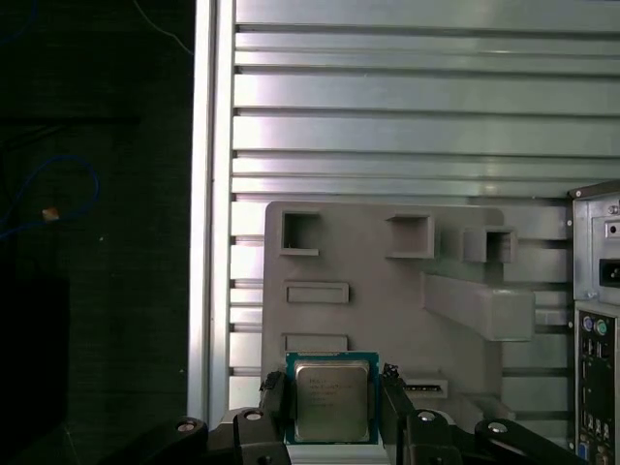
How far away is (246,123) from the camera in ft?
1.178

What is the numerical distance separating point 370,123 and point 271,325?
0.683ft

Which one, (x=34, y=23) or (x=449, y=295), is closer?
(x=449, y=295)

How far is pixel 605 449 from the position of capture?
0.311 meters

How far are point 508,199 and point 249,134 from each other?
0.822 ft

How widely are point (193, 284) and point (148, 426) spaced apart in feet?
3.529

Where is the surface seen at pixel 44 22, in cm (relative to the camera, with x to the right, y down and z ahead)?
(-85.6, -69.6, 122.8)

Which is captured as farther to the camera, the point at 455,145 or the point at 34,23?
the point at 34,23

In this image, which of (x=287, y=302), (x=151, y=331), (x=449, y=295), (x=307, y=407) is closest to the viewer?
(x=307, y=407)

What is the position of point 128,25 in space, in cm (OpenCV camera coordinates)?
(-58.1, -68.4, 122.4)

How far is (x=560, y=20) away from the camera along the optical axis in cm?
36.3

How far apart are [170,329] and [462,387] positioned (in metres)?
1.035

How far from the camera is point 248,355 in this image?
35.2cm

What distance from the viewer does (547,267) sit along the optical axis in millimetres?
357

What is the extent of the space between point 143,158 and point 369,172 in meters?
1.050

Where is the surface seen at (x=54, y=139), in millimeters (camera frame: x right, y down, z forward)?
(-813, -313, 1215)

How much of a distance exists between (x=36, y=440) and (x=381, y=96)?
1315 mm

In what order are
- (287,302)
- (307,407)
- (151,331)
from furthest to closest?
(151,331) → (287,302) → (307,407)

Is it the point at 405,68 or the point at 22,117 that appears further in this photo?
the point at 22,117

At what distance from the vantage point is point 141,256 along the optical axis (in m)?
1.204

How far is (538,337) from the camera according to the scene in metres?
0.355

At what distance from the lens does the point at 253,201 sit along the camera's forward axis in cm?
35.9

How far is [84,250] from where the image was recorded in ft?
3.954
